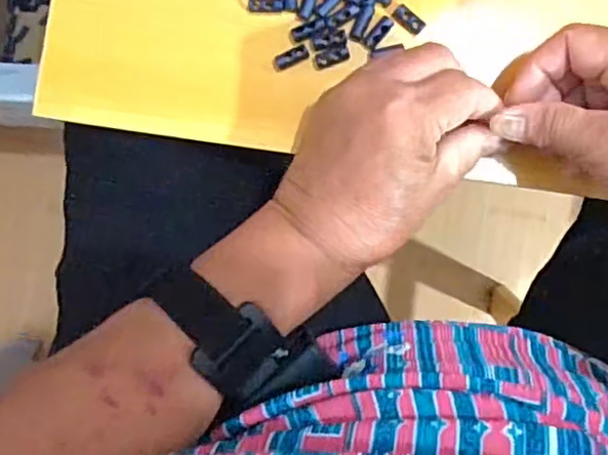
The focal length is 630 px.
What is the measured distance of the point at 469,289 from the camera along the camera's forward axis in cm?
83.8

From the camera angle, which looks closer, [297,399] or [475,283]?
[297,399]

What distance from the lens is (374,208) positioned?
28.5 centimetres

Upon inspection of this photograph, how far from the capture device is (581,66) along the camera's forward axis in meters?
0.285

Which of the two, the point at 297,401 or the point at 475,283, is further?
the point at 475,283

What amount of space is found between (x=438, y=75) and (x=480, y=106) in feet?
0.088

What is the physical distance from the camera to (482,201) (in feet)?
2.724

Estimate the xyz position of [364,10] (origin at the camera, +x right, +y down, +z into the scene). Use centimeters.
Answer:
(3.3, -11.8, 32.8)

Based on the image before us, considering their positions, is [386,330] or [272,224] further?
[386,330]

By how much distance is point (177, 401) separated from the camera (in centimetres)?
27.0

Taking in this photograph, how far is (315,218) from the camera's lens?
29.0 cm

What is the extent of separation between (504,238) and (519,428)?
0.615 metres

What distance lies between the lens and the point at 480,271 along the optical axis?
0.837m

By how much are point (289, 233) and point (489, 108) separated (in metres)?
0.115

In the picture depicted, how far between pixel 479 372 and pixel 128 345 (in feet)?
0.509

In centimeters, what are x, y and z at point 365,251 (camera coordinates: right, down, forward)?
(2.9, 1.0, 29.3)

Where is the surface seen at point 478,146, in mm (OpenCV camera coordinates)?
(88, -42, 311)

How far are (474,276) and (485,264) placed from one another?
0.022 metres

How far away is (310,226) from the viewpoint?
0.949ft

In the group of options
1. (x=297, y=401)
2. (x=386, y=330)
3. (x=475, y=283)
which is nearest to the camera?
(x=297, y=401)

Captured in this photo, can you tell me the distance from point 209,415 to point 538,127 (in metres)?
0.200

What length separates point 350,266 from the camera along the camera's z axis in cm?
29.5

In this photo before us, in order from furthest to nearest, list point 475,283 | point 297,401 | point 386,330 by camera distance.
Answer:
1. point 475,283
2. point 386,330
3. point 297,401
